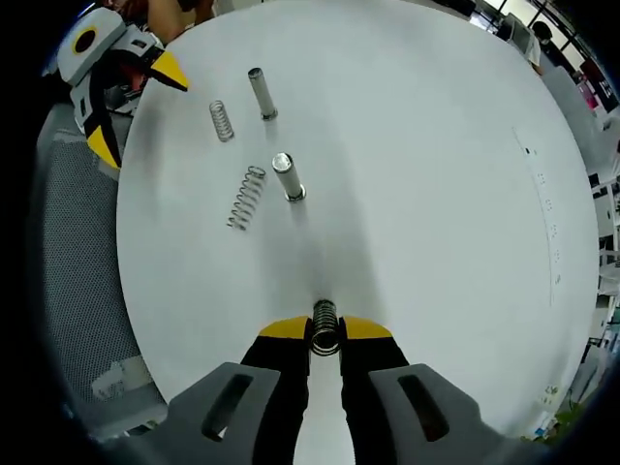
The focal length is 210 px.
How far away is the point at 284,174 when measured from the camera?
10.8 centimetres

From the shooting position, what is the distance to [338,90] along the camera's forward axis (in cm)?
17.7

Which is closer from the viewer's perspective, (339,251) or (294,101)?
(339,251)

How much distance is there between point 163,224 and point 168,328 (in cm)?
10.5

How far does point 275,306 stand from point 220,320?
0.052 meters

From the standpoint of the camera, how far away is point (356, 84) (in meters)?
0.179

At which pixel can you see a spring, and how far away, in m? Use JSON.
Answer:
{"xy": [326, 323], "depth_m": 0.116}

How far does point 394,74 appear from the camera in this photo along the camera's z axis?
183 millimetres

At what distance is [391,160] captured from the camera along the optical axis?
0.541 ft

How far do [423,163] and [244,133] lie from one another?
17.0 centimetres

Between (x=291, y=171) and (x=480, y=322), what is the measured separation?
0.219 m

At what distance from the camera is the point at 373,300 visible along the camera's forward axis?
14.9 cm

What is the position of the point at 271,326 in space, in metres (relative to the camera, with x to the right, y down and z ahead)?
(-0.023, 0.048, 0.093)

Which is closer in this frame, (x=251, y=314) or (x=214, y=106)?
(x=251, y=314)

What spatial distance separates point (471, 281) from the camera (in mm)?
149

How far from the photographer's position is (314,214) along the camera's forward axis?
0.521 ft

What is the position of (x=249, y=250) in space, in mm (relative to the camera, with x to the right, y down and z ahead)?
(-54, 16, 155)

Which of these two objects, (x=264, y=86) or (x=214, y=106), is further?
(x=214, y=106)
